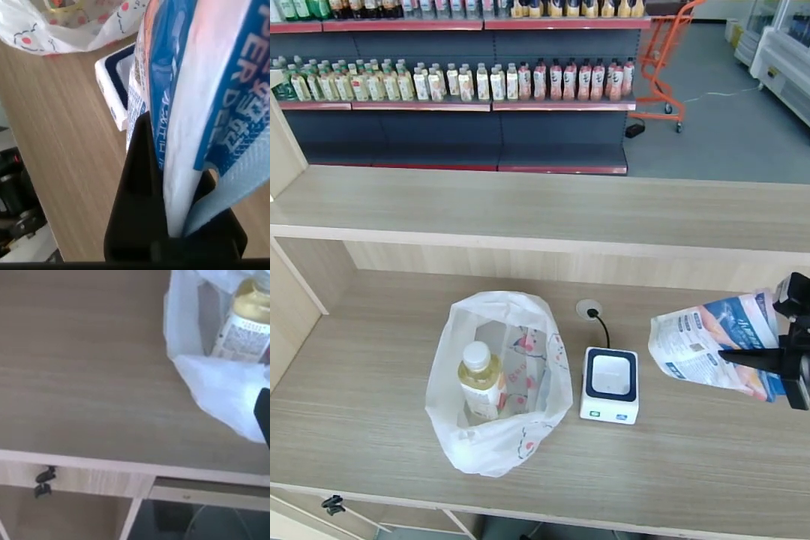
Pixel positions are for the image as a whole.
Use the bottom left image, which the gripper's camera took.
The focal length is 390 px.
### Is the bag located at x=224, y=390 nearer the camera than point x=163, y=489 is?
yes

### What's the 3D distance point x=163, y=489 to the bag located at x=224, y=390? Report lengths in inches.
7.7 inches

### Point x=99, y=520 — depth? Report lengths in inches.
42.3 inches

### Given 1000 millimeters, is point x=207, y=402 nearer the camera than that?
yes

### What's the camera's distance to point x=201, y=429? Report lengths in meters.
0.536 meters

